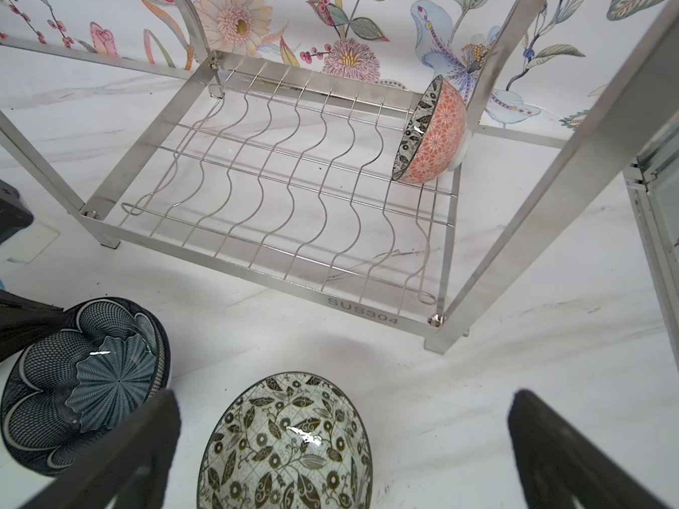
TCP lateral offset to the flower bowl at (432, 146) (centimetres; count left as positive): -9.3
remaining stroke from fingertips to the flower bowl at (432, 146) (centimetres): 26.1
